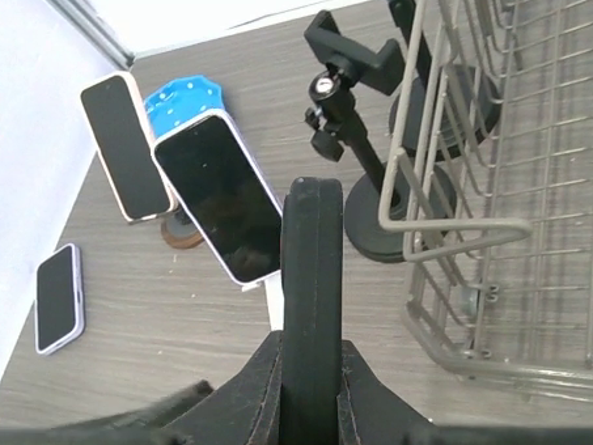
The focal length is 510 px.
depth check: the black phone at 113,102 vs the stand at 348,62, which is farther The black phone.
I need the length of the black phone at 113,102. ~14.9 centimeters.
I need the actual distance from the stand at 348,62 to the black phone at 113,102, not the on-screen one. ~29.5 centimeters.
